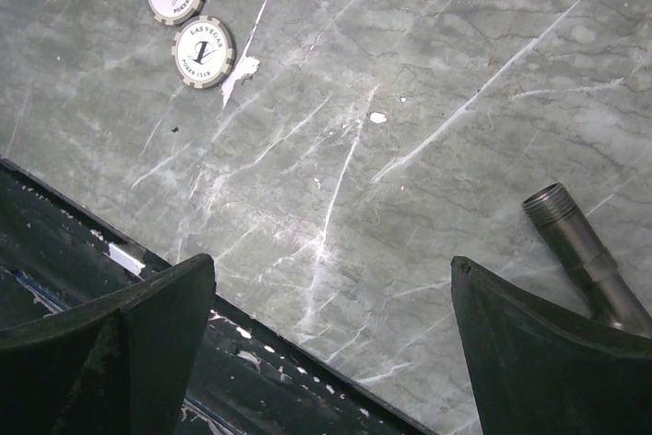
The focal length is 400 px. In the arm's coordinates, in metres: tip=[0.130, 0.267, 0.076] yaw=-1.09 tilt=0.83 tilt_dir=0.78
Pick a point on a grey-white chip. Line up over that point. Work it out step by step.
Grey-white chip: at (204, 47)
Where the gripper would land: (374, 238)
Gap right in the image ≈ -0.097 m
Gap up in the image ≈ 0.105 m
Image right, in the arm's axes = (cos(yaw), sin(yaw)) = (cos(-1.09), sin(-1.09)) = (0.462, -0.887)
Image up, in the arm's axes = (-sin(yaw), cos(yaw)) = (0.887, 0.462)
Move = gap right * image right + gap up * image up = -0.097 * (0.462, -0.887) + 0.105 * (0.887, 0.462) = (0.048, 0.135) m
Goal = tip + move = (0.130, 0.267) + (0.048, 0.135) = (0.178, 0.402) m
Distance to move = sqrt(0.048^2 + 0.135^2) = 0.143 m
Lined up to begin with (within 0.02 m)? 0.143 >= 0.02, so no
